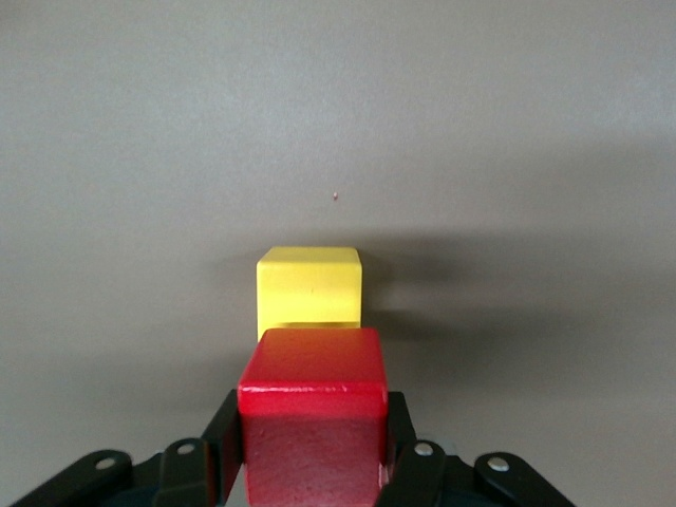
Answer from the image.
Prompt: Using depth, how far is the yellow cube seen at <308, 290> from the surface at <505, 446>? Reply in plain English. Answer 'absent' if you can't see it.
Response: The distance of the yellow cube seen at <308, 290> from the surface at <505, 446> is about 178 mm.

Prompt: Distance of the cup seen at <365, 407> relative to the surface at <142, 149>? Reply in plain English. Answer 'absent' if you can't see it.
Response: absent

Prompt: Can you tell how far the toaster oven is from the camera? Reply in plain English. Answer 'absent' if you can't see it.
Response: absent

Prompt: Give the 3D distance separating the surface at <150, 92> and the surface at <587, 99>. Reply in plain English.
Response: The vector from the surface at <150, 92> to the surface at <587, 99> has a length of 232 mm.

